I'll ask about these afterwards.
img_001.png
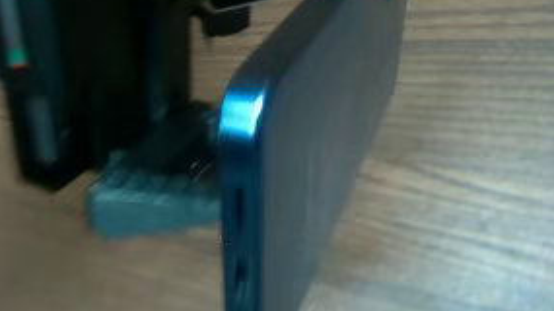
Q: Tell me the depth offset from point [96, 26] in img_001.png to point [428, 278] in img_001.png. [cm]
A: It's 16.9 cm farther away.
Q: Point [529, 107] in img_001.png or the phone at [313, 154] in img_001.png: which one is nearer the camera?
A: Going with the phone at [313, 154] in img_001.png.
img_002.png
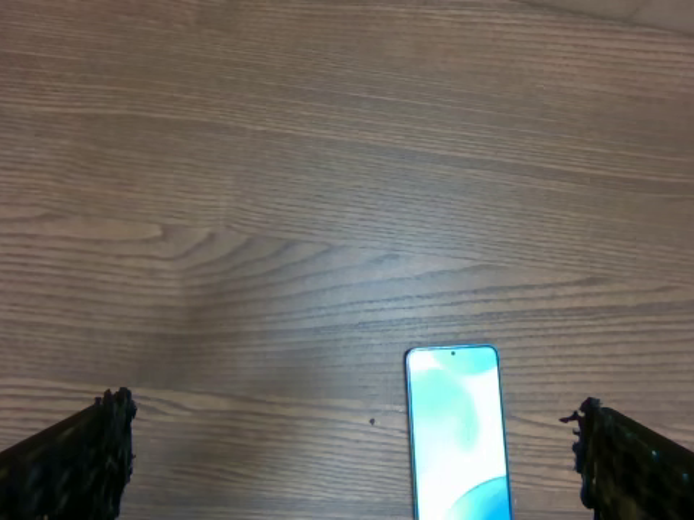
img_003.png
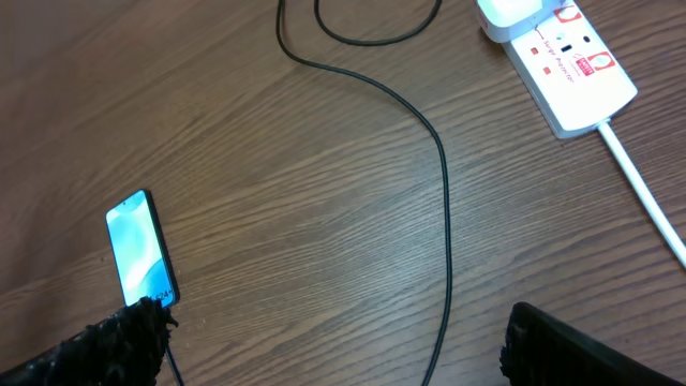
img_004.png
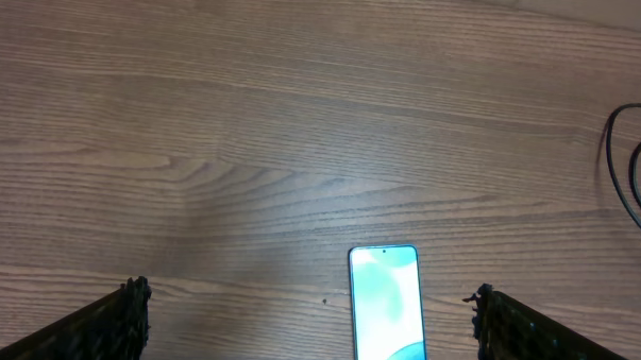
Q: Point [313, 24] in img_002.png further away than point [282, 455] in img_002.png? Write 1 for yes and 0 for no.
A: 1
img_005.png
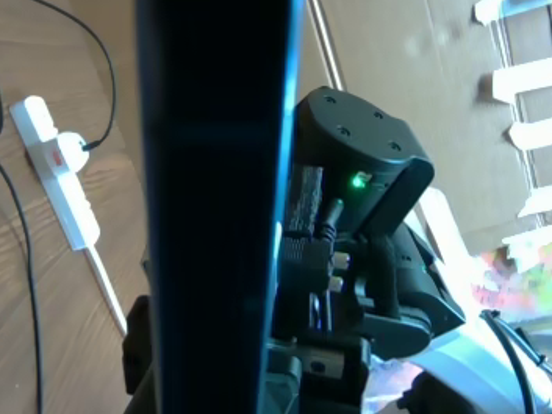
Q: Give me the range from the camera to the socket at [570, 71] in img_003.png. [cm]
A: I'd estimate 29.7 cm.
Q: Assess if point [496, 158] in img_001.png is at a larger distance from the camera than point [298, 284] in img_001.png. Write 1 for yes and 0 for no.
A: 1
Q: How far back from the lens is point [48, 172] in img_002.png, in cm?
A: The camera is 36.4 cm from point [48, 172] in img_002.png.
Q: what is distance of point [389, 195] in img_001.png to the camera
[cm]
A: It's roughly 37.5 cm from the lens.
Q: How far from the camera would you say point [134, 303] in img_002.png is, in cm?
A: 35.5 cm.
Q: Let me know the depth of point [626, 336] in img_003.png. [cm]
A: It's about 27.0 cm away.
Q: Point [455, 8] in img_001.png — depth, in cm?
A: Estimated at 39.8 cm.
